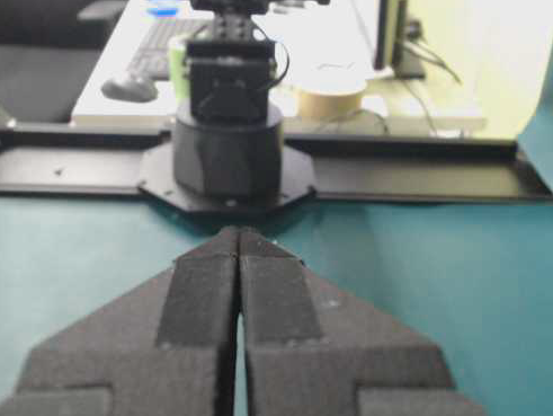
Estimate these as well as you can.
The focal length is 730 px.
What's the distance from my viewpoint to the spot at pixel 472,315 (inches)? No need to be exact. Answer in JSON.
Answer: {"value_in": 20}
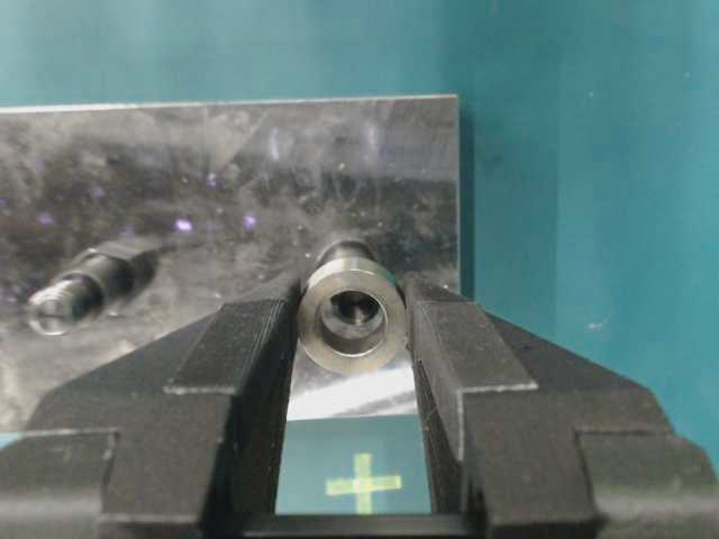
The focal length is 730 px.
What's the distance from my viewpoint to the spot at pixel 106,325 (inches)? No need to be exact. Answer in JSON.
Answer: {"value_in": 9}
